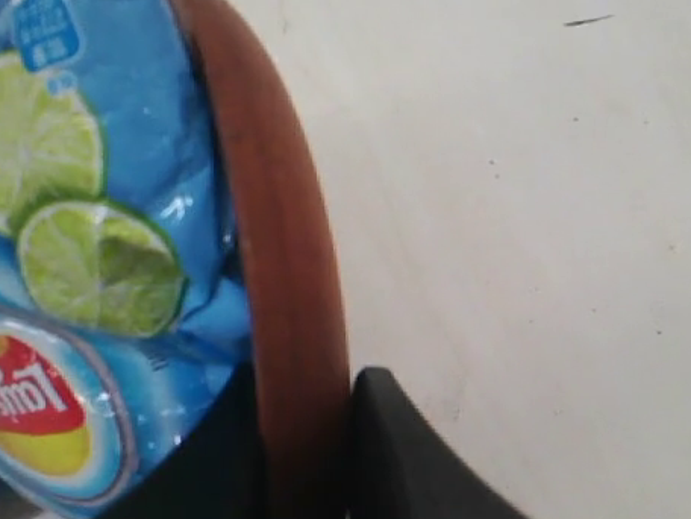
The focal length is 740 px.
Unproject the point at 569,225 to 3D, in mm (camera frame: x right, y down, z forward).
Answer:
(93, -14, 320)

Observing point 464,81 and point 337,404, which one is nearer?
point 337,404

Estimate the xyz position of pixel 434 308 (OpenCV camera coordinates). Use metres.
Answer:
(0.035, 0.020, 0.303)

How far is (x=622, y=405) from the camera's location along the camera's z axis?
1.023 ft

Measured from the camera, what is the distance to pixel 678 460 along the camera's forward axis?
313 mm

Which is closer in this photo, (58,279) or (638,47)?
(58,279)

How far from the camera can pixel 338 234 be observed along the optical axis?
29.9cm

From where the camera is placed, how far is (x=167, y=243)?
101 mm

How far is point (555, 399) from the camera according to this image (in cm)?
30.7

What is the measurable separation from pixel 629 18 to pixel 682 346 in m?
0.144

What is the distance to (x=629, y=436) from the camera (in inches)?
12.22

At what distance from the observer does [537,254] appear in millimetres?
315

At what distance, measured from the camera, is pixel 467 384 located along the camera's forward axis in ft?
0.986

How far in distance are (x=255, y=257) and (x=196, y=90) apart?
0.025 meters

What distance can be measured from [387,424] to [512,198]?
234 millimetres

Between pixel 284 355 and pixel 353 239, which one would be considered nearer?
pixel 284 355

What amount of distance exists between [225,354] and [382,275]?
19.5 cm

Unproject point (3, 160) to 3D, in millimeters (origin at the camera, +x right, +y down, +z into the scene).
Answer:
(-49, -14, 104)

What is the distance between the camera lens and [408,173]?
30.9 centimetres

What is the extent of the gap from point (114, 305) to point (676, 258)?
0.280m
